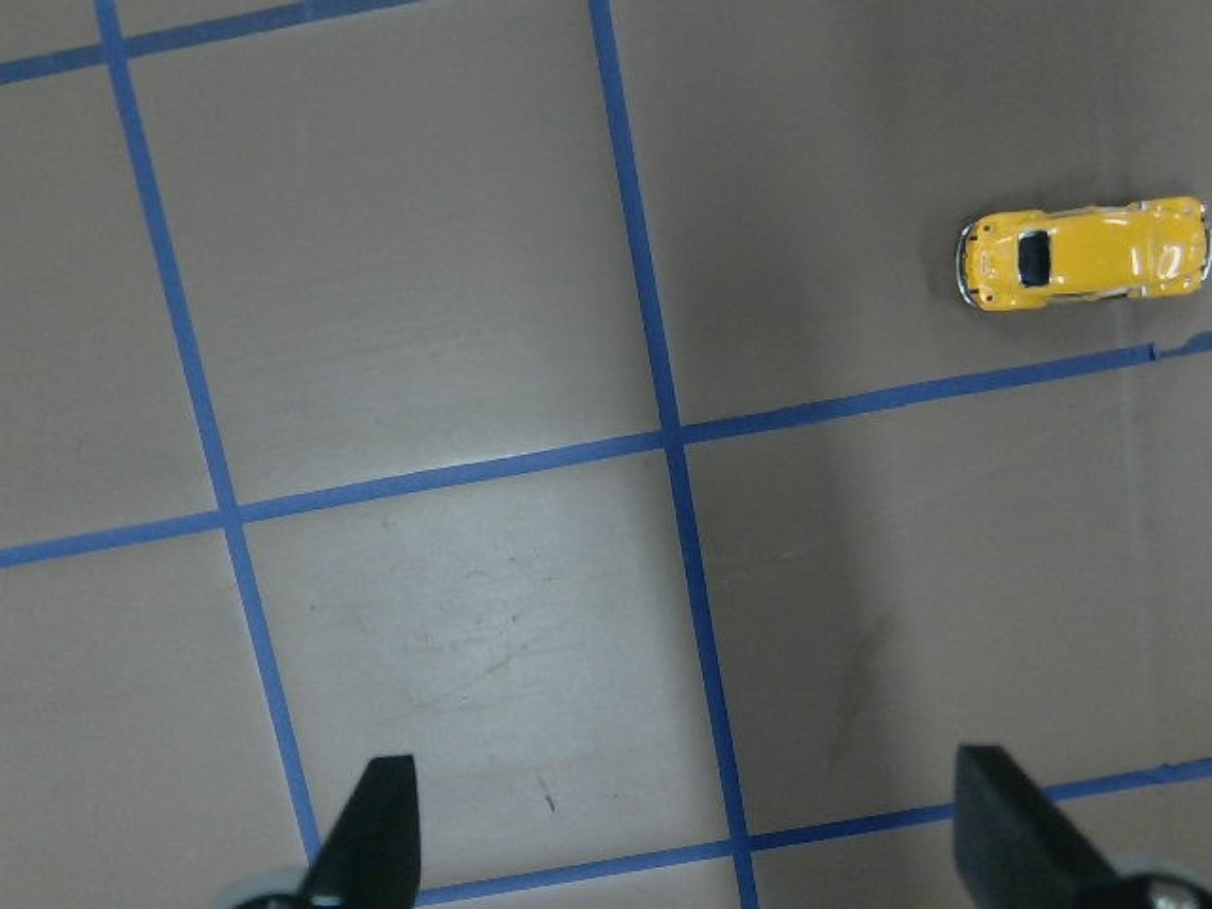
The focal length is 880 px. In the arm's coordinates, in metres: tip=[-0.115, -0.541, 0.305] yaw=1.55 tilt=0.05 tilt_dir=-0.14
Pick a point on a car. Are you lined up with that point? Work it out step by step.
Car: pixel (1019, 260)
Going straight down, the gripper lands at: (638, 477)
Gap right in the picture ≈ 0.184 m
Gap up in the picture ≈ 0.111 m
Picture right, in the arm's axes = (cos(yaw), sin(yaw)) = (cos(1.55), sin(1.55)) = (0.021, 1.000)
Picture up, in the arm's axes = (-sin(yaw), cos(yaw)) = (-1.000, 0.021)
Move = gap right * picture right + gap up * picture up = 0.184 * (0.021, 1.000) + 0.111 * (-1.000, 0.021) = (-0.107, 0.186) m
Target = tip + move = (-0.115, -0.541) + (-0.107, 0.186) = (-0.222, -0.355) m
Distance to move = sqrt((-0.107)^2 + 0.186^2) = 0.215 m
Lined up (within 0.02 m)? 0.215 >= 0.02, so no
